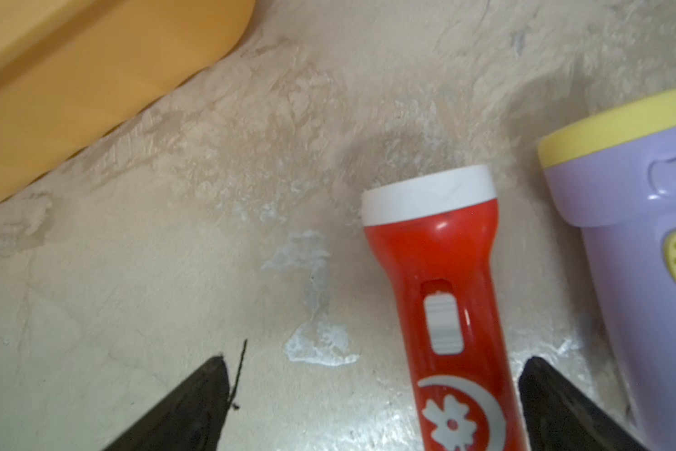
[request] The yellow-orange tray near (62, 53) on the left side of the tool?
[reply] Yes.
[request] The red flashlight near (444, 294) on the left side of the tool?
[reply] No.
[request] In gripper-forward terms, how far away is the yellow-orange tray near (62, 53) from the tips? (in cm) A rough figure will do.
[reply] Approximately 5 cm.
